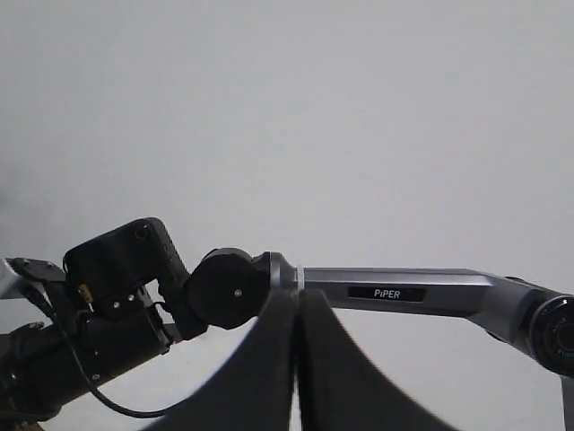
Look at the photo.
Question: Order the spot at <97, 32> and the spot at <422, 340> by distance to the camera: which is closest?
Answer: The spot at <422, 340>.

Question: The spot at <193, 230> is how far from the camera (m)?
Answer: 0.940 meters.

Question: The spot at <11, 247> farther than the spot at <162, 35> by (m)?
Answer: 0.159 meters.

Question: Estimate how far the spot at <11, 247> lies from the spot at <97, 32> in the physical scene. [m]
Answer: 0.573 meters.

Question: What's the as-the-crow-flies distance from the spot at <240, 58> to the spot at <531, 34> (m)?
Answer: 0.512 meters.

Question: Tell me how far into the scene the spot at <531, 34> sits, measured from the camera. [m]
Answer: 0.685 meters.

Question: distance camera the spot at <240, 58>
[m]
Answer: 0.893 meters.

